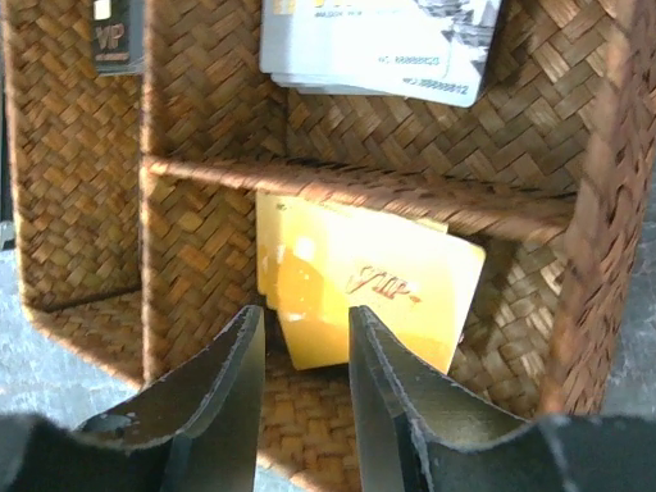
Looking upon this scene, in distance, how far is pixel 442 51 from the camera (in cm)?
18.6

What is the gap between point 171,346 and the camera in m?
0.227

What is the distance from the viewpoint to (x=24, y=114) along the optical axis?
0.262 m

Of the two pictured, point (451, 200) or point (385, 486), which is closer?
point (385, 486)

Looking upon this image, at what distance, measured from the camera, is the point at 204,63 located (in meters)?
0.213

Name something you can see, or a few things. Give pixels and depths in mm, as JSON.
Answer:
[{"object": "basket", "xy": [618, 136], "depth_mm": 117}, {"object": "dark card", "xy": [114, 8], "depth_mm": 250}]

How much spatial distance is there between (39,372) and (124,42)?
0.320 metres

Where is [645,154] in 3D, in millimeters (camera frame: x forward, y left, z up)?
(163, -92, 27)

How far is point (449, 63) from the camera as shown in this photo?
0.610ft

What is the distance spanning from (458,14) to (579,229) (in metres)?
0.097

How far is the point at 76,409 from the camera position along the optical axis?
0.423 m

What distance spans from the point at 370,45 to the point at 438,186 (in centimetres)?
6.0

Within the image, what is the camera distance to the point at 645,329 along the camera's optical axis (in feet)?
0.605

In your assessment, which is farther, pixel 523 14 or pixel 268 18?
pixel 268 18

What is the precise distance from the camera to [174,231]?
0.218 metres

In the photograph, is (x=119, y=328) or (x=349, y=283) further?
(x=119, y=328)

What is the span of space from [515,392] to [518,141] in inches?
3.67

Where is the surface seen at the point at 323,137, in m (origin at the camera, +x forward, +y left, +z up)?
(0.245, 0.002, 0.048)
